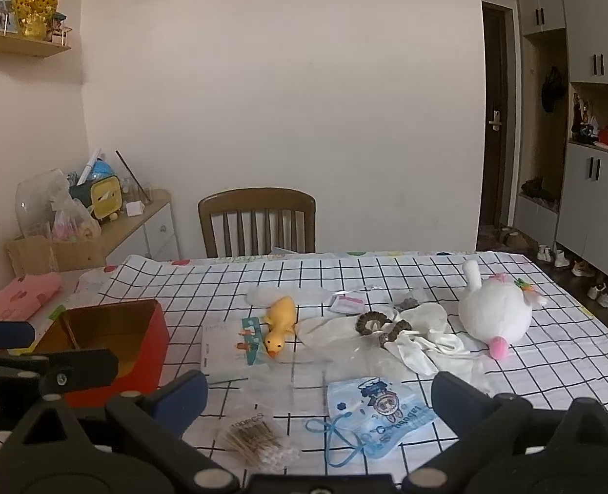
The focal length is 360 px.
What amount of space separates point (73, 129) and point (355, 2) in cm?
117.8

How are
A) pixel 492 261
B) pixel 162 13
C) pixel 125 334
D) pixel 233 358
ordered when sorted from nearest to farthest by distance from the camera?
pixel 233 358, pixel 125 334, pixel 492 261, pixel 162 13

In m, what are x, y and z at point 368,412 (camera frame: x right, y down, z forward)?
(0.066, 0.170, 0.344)

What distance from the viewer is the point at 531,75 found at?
2509mm

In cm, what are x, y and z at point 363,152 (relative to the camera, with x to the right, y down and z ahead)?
(22.5, -36.9, 136.9)

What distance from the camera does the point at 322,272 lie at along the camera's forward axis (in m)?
0.696

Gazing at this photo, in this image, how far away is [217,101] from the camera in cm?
128.2

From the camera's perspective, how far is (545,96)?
2.500 metres

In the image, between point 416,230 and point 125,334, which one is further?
point 416,230

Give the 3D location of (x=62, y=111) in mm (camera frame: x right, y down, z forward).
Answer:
(-907, -539, 1081)

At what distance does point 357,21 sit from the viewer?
1.186m

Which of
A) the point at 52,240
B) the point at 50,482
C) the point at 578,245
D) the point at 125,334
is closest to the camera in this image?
the point at 50,482

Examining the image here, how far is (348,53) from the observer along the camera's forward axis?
123.3 centimetres

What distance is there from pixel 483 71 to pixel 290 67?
0.778 m

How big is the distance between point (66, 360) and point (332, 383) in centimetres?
31.6

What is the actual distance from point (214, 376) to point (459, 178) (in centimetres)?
133.1

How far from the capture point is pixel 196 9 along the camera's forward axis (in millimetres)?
1145

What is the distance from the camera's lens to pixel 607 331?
1.414 feet

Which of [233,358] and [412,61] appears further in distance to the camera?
[412,61]

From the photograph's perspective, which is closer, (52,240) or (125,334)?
(125,334)

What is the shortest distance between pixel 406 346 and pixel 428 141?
114.0cm

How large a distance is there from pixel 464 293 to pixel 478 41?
127.3 centimetres

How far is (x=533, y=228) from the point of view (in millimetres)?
2662
